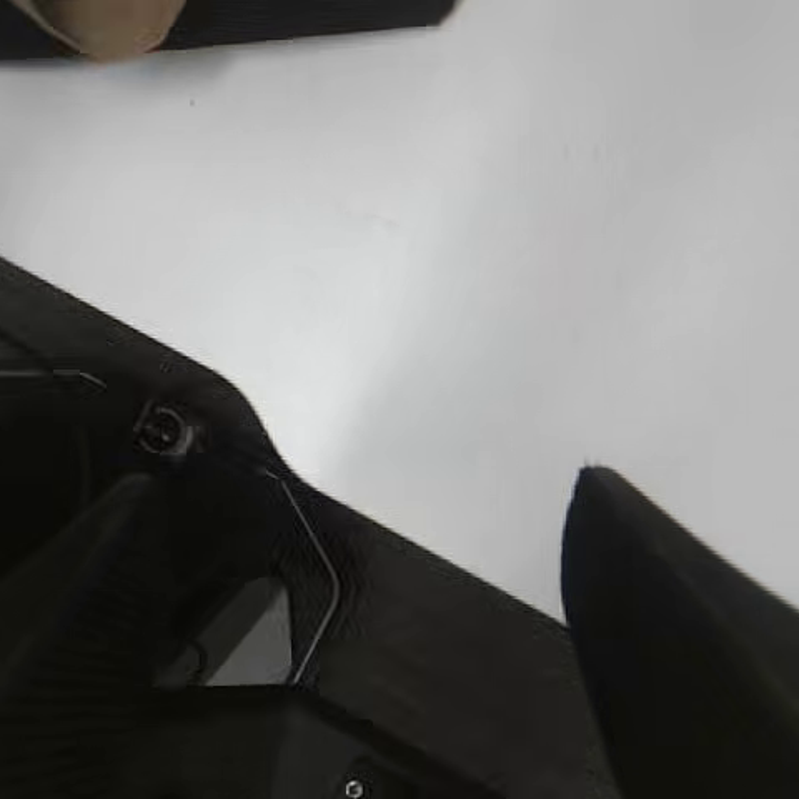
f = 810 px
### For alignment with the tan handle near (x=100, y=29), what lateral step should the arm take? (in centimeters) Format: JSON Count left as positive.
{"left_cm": 9.3}

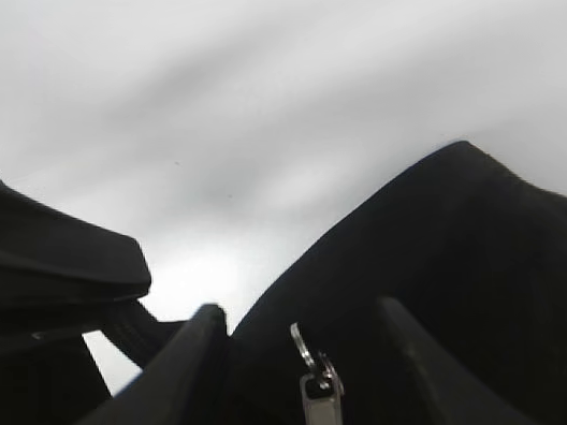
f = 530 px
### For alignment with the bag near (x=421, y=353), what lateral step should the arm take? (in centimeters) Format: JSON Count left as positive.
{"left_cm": -2.1}

